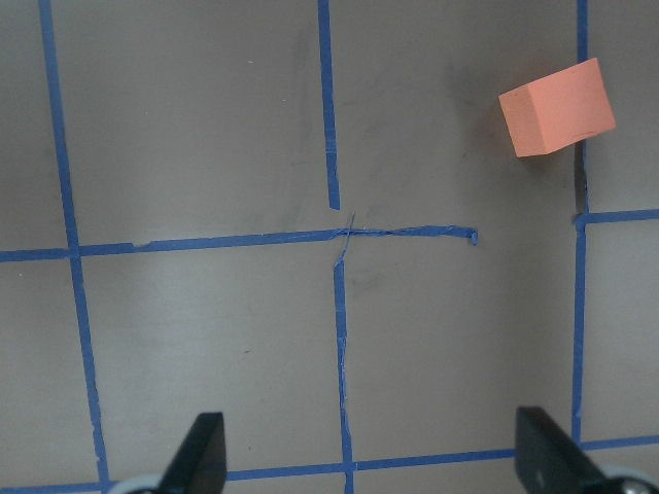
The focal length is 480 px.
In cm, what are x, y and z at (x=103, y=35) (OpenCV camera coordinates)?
(-20.3, -18.8, 42.4)

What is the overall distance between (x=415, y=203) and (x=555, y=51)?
0.190 metres

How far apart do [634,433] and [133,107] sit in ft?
1.971

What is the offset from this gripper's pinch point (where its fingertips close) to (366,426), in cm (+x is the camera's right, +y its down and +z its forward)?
(2.3, 12.6, 33.0)

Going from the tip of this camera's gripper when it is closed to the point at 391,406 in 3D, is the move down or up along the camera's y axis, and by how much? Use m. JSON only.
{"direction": "down", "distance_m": 0.104}

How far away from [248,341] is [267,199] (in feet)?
0.463

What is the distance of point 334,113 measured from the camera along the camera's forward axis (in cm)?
44.3

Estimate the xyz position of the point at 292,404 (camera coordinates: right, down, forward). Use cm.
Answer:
(-3.9, 15.9, 48.3)

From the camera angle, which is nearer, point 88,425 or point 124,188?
point 124,188

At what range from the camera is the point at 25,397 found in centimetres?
47.1

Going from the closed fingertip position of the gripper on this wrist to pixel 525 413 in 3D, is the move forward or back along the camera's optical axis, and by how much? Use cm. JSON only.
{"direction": "back", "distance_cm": 2.1}

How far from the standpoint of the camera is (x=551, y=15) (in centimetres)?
44.0

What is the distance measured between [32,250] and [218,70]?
0.243 metres

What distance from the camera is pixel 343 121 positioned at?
44.5cm

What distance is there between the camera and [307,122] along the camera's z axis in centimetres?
44.3

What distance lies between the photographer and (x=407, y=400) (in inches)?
19.21

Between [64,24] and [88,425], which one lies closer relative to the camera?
[64,24]

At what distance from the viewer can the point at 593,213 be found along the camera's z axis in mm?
467

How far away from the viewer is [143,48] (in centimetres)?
42.7

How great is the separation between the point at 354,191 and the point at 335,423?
0.235m

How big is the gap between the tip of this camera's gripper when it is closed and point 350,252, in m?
0.307

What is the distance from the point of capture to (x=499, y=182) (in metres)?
0.460

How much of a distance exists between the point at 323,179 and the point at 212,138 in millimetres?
109

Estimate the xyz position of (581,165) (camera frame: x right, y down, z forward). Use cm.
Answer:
(24.0, -7.9, 46.1)
